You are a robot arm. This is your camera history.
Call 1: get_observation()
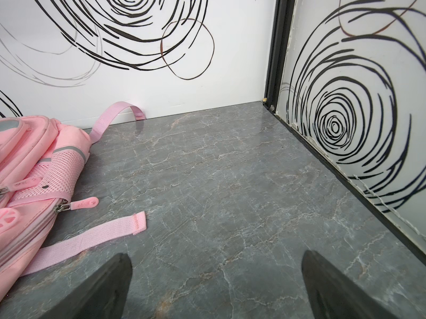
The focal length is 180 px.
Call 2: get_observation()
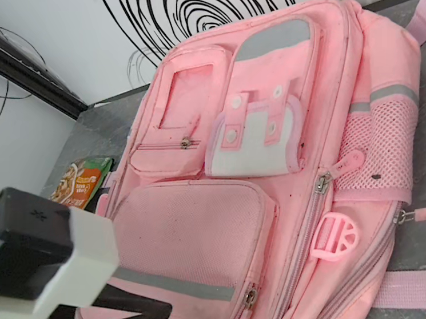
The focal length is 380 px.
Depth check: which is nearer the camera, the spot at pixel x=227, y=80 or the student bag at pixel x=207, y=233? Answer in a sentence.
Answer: Pretty sure it's the student bag at pixel x=207, y=233.
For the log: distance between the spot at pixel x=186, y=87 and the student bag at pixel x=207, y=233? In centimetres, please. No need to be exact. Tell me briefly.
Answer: Just about 20 cm.
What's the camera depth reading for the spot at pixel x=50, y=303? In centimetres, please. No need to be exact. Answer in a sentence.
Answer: It's roughly 18 cm from the lens.
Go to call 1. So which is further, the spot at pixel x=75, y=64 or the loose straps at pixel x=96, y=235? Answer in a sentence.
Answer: It's the spot at pixel x=75, y=64.
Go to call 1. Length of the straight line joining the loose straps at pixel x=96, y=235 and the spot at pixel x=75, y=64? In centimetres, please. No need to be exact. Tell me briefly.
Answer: About 36 cm apart.
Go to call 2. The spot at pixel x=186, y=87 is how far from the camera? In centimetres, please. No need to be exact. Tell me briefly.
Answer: Approximately 49 cm.
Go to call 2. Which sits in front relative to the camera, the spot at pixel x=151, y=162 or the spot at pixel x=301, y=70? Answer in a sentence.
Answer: The spot at pixel x=301, y=70 is the nearer one.
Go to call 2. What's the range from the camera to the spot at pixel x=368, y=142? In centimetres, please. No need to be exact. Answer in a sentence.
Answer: The spot at pixel x=368, y=142 sits about 28 cm away.
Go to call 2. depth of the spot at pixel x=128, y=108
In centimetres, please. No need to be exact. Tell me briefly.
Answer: About 74 cm from the camera.
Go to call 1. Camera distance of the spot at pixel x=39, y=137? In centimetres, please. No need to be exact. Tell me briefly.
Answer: Looks like 30 cm.
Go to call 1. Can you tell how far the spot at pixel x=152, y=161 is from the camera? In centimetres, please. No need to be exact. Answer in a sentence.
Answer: The depth is 32 cm.
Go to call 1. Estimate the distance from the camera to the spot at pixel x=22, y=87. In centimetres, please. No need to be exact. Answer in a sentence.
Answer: Its depth is about 39 cm.
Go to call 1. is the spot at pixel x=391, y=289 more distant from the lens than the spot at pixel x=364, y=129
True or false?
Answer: false
